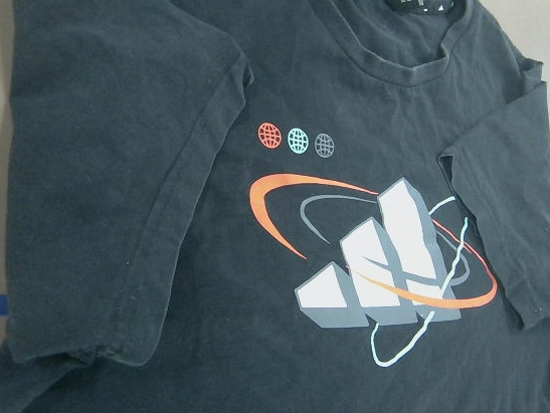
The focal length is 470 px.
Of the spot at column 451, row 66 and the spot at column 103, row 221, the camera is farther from the spot at column 451, row 66.
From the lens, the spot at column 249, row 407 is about 28.2 cm away.
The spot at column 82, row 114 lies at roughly 24.4 cm from the camera.
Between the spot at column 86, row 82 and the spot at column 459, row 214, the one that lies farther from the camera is the spot at column 459, row 214.
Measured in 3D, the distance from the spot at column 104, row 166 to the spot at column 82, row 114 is 3.0 cm.
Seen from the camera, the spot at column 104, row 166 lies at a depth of 24.3 cm.
